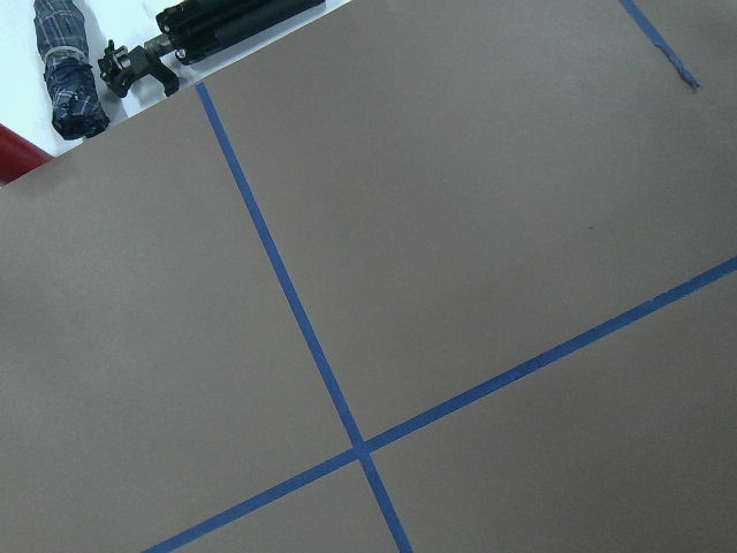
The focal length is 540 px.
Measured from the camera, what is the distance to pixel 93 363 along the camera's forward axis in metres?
0.500

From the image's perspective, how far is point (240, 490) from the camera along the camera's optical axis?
45.3 cm

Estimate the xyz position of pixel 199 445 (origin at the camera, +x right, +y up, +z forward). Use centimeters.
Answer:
(-14.8, -14.4, 46.7)

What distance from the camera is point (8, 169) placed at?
590 millimetres

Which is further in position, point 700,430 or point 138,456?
point 138,456

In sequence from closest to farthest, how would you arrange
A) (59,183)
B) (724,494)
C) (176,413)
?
(724,494) → (176,413) → (59,183)

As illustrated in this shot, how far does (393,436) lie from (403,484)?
0.126 feet

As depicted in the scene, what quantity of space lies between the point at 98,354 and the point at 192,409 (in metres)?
0.110

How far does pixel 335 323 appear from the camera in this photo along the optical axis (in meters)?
0.473

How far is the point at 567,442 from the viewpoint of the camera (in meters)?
0.423

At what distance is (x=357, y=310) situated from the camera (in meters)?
0.473

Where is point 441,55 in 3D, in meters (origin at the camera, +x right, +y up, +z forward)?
(0.070, 0.216, 0.517)

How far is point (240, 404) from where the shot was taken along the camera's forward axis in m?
0.470

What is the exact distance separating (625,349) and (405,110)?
11.34 inches

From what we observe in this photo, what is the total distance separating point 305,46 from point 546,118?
24.9 cm

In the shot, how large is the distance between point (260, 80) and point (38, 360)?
348 millimetres

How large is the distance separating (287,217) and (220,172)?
3.38 inches

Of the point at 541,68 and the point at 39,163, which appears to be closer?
the point at 541,68

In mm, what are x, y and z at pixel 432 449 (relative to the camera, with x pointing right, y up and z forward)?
(52, -139, 437)

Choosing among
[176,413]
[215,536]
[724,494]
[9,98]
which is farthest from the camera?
[9,98]

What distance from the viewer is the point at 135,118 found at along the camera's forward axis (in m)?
0.555

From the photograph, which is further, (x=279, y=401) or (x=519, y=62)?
(x=519, y=62)

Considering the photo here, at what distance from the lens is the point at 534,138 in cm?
48.3
